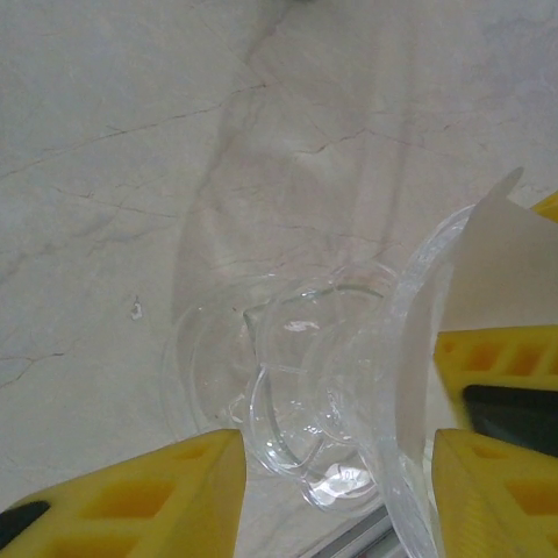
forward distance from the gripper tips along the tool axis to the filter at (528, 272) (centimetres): 6
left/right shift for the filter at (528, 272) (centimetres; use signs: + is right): 6
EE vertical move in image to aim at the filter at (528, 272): up
